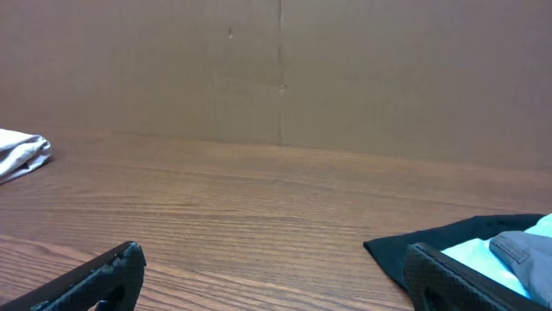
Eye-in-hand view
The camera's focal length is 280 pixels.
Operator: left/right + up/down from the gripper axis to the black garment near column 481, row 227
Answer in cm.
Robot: right: 28.2 centimetres, down: 17.6 centimetres
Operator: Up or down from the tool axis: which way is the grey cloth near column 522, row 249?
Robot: down
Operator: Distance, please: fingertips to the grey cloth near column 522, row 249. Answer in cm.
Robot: 35.0 centimetres
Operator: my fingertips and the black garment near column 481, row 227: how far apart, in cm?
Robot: 40.6 centimetres
